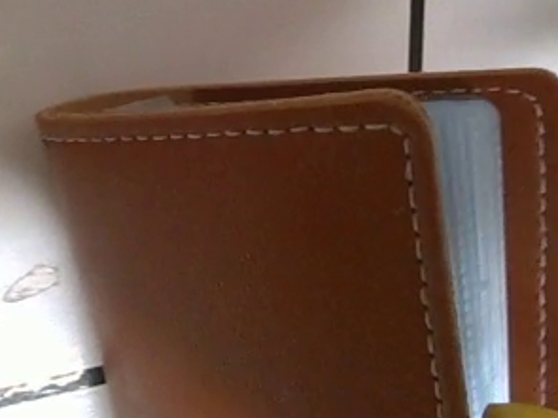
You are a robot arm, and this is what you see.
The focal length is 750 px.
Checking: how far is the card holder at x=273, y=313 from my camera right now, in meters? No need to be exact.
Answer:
0.10 meters
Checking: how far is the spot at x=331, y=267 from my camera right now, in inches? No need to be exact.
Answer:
4 inches
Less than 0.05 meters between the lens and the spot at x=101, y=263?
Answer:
no
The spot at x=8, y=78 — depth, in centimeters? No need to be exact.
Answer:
12 centimeters
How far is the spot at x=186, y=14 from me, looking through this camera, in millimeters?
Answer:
134 millimeters
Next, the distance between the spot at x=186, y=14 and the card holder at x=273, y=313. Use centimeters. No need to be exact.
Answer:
6 centimeters
